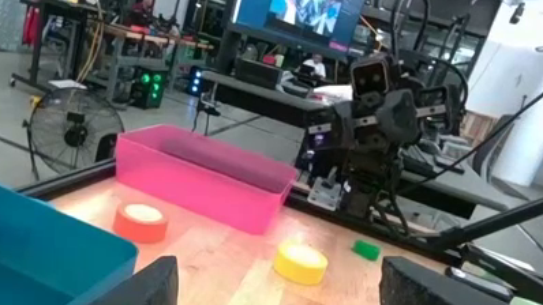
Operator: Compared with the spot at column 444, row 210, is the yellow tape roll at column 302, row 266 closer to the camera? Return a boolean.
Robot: True
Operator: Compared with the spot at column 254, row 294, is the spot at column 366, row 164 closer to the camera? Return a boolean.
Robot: False
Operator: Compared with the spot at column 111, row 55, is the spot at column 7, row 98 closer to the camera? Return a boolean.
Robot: True
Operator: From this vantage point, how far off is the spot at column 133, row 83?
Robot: Around 4.77 meters
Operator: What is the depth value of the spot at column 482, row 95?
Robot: Around 5.07 meters
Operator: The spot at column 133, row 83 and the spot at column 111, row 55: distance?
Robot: Around 0.38 meters
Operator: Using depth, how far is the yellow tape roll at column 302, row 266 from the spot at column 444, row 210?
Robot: Around 0.65 meters
